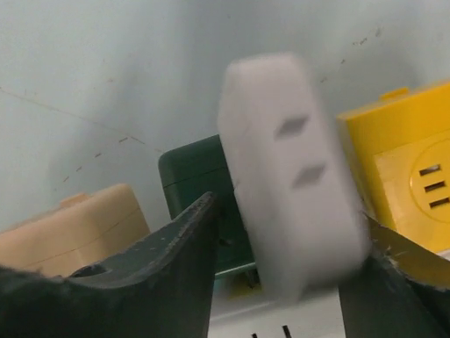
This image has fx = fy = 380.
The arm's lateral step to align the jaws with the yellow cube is 5.6 centimeters right.
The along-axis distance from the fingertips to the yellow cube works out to 0.5 centimeters.
